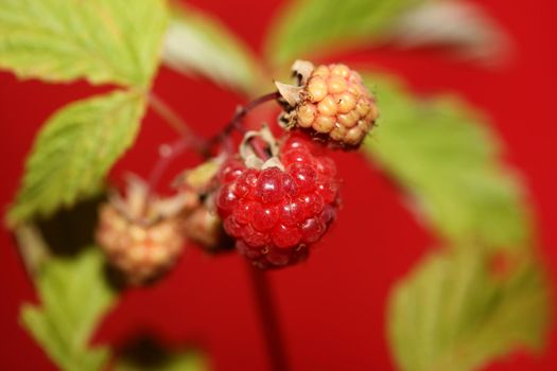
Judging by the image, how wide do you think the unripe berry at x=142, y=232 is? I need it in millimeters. 13 mm
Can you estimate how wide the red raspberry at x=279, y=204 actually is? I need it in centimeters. 1.6 cm
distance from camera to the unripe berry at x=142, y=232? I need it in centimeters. 16.4 cm
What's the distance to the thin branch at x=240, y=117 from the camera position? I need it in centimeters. 14.6 cm
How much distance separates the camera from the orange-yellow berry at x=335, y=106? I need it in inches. 5.4 in
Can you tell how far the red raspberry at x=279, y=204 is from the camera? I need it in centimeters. 13.9 cm
